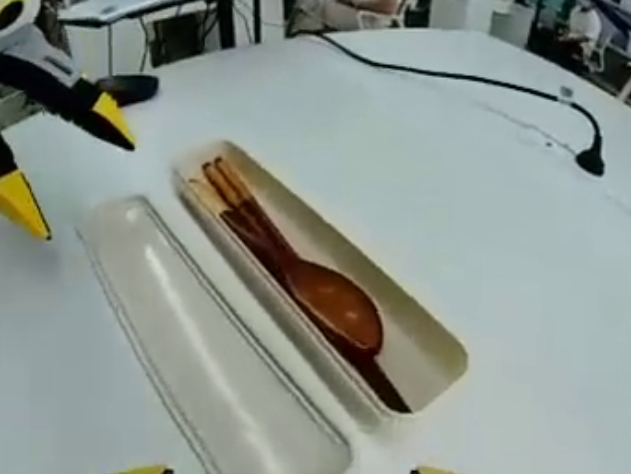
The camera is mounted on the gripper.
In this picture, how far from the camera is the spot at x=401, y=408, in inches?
6.1 in.
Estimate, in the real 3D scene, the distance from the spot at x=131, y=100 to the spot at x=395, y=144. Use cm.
31.4 cm.
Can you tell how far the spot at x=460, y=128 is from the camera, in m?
0.386 m.
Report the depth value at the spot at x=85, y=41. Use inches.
61.0 in.
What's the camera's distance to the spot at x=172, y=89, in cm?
45.4 cm.
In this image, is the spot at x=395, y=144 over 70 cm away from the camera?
No.
